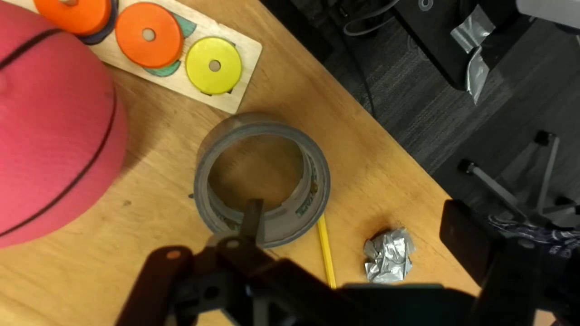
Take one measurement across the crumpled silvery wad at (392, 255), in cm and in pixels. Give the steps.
True size ≈ 4.0 cm
Endpoints: (367, 258), (412, 253)
Size in the image = sqrt((412 - 367)^2 + (258 - 253)^2) = 45 px
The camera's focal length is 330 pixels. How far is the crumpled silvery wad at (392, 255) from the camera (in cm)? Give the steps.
Depth = focal length * true size / size in the image = 330 * 4.0 / 45 = 29.3 cm
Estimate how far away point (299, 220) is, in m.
0.243
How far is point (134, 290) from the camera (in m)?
0.091
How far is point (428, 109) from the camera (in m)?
1.310
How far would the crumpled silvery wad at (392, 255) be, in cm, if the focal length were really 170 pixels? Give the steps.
Depth = focal length * true size / size in the image = 170 * 4.0 / 45 = 15.1 cm
